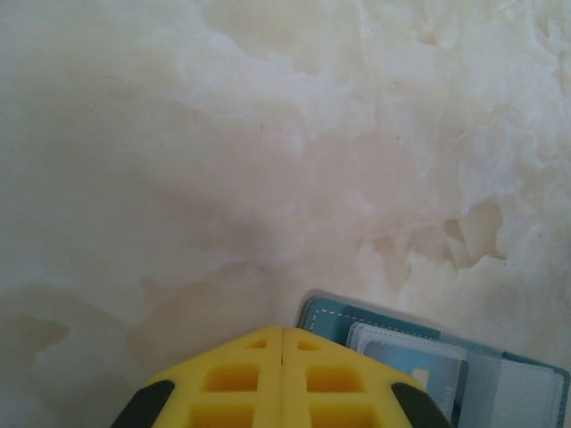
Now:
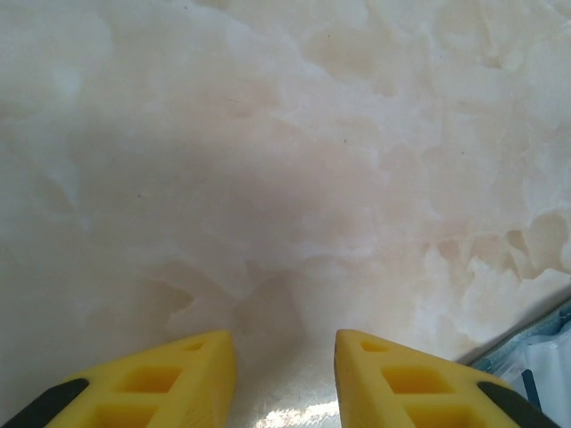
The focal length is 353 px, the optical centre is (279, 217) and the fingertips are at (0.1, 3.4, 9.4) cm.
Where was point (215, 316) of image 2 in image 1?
[101, 348]
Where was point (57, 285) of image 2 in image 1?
out of view
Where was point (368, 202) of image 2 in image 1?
[292, 198]
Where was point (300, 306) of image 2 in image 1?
[211, 323]
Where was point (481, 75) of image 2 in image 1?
[416, 51]
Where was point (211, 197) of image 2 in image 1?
[88, 203]
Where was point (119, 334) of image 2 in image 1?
out of view
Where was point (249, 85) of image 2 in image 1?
[135, 58]
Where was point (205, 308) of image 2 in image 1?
[87, 339]
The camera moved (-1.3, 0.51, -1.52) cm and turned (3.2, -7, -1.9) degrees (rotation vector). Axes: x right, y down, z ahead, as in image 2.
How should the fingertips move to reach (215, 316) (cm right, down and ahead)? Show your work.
In image 1: (101, 348)
Lens distortion: small
Corrected for the turn = (101, 348) rotated by (-3.2, 7, 1.9) degrees = (145, 358)
Parallax in x = 145 - 215 = -70 px
Pixels from centre = 145 - 279 = -134 px
Depth = (focal length × move right - pixels from centre × move ahead) / parallax = (353 × (-1.3) - (-134) × (-1.52)) / (-70) = (-458.9 - 203.68) / (-70) = -662.58 / (-70) = 9.5 cm
Right of the camera = (x - centre x) × depth / focal length = (215 - 279) × 9.5 / 353 = -1.7 cm
Down from the camera = (y - centre y) × depth / focal length = (316 - 217) × 9.5 / 353 = 2.7 cm
From the fingertips = (right, down, depth) - fingertips = (-1.7, 2.7, 9.5) - (0.1, 3.4, 9.4) = (-1.8, -0.7, 0.1) cm
Between the fingers? yes
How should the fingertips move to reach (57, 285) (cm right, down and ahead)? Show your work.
In image 1: out of view, so can't triangulate
Depth by eye ≈ 7.9 cm
Right of the camera = (x - centre x) × depth / focal length = (57 - 279) × 7.9 / 353 = -5.0 cm
Down from the camera = (y - centre y) × depth / focal length = (285 - 217) × 7.9 / 353 = 1.5 cm
From the fingertips = (right, down, depth) - fingertips = (-5.0, 1.5, 7.9) - (0.1, 3.4, 9.4) = (-5.1, -1.9, -1.5) cm
Between the fingers? no
